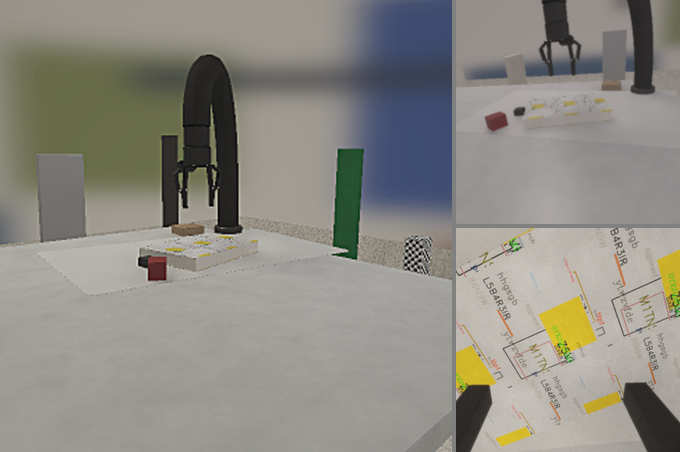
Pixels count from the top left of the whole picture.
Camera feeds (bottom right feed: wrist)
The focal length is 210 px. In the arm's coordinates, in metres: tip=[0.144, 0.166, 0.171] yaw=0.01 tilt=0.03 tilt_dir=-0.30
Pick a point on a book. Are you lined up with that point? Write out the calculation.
Book: pixel (561, 323)
Going straight down, the gripper lands at: (553, 332)
Error right in the picture ≈ 0.006 m
Error up in the picture ≈ 0.008 m
Picture right, in the arm's axes = (cos(yaw), sin(yaw)) = (cos(0.01), sin(0.01)) = (1.000, 0.010)
Picture up, in the arm's axes = (-sin(yaw), cos(yaw)) = (-0.010, 1.000)
Move = error right * picture right + error up * picture up = 0.006 * (1.000, 0.010) + 0.008 * (-0.010, 1.000) = (0.006, 0.008) m
New position = tip + move = (0.144, 0.166) + (0.006, 0.008) = (0.150, 0.174) m
Distance to move = sqrt(0.006^2 + 0.008^2) = 0.010 m
Lined up (within 0.02 m)? 0.010 < 0.02, so yes
